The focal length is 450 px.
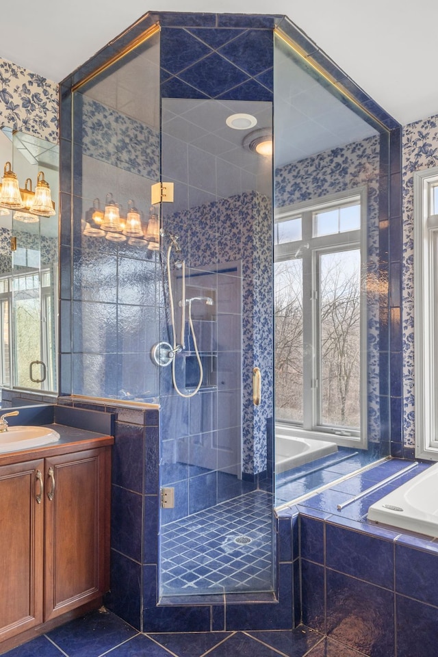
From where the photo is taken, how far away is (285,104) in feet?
7.41

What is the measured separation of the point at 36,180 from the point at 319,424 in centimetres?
210

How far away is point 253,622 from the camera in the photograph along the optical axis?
1.98 metres

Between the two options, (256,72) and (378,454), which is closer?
(256,72)

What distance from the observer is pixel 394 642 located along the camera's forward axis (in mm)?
1741

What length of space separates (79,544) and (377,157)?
2.93 m

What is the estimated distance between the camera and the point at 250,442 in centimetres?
250

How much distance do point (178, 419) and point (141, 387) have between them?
263 mm

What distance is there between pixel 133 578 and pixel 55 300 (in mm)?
1509

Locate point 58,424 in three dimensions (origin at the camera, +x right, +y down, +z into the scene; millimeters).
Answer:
(-904, 542, 2510)

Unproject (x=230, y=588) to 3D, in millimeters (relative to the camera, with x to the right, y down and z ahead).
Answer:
(55, 1192, 2045)

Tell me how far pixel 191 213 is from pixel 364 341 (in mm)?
1396

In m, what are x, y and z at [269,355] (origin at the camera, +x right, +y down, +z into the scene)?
(0.25, 0.14, 2.24)

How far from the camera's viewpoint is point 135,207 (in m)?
2.33

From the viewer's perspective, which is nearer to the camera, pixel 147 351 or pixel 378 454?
pixel 147 351

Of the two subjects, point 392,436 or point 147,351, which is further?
point 392,436

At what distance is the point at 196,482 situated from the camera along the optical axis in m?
2.38

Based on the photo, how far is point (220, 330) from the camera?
2480 mm

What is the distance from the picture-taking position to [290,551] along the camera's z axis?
2.01m

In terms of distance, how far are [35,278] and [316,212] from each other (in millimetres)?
1623

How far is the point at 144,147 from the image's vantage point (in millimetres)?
2270
